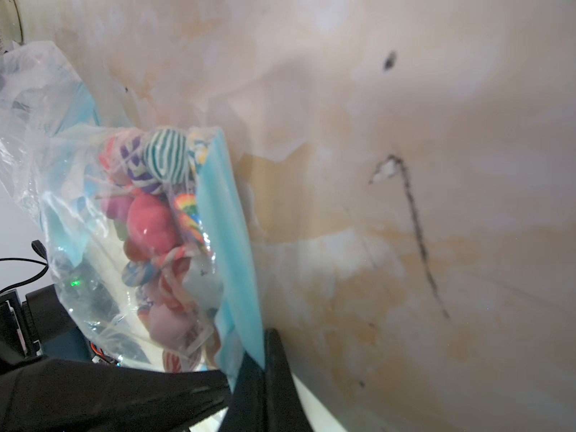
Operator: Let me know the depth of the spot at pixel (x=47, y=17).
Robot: 190mm
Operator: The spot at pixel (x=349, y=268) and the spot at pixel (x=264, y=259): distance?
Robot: 33mm
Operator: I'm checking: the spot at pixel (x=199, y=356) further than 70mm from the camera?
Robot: yes
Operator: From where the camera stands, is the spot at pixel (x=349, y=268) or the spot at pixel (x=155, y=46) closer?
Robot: the spot at pixel (x=349, y=268)
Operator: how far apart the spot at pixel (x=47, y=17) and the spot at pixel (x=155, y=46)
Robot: 201mm
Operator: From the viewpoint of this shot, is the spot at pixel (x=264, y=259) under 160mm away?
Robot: yes
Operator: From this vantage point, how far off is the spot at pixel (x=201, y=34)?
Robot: 82mm
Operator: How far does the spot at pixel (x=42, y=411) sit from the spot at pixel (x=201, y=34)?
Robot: 127mm
